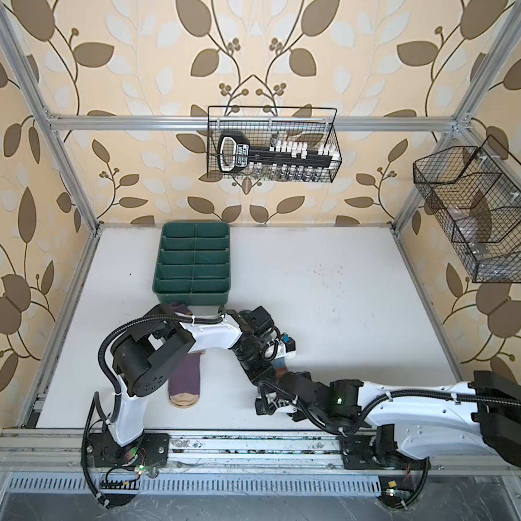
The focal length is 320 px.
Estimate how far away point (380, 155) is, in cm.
103.4
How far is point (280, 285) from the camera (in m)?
1.059
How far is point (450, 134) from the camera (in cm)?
93.6
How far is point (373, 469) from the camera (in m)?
0.722
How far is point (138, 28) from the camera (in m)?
0.770
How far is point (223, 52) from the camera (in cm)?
81.0
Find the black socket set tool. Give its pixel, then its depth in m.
(235, 154), 0.852 m
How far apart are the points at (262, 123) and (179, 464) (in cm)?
90.5
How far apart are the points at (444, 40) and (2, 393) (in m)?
1.385
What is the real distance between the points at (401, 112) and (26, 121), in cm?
105.3
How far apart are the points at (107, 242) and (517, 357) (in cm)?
125.4
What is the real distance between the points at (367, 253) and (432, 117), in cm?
46.2
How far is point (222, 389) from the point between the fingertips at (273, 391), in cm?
13.2
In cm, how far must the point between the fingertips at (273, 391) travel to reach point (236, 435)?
13.9
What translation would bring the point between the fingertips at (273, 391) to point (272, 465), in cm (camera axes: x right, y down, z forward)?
-1.7, 13.2, -9.1
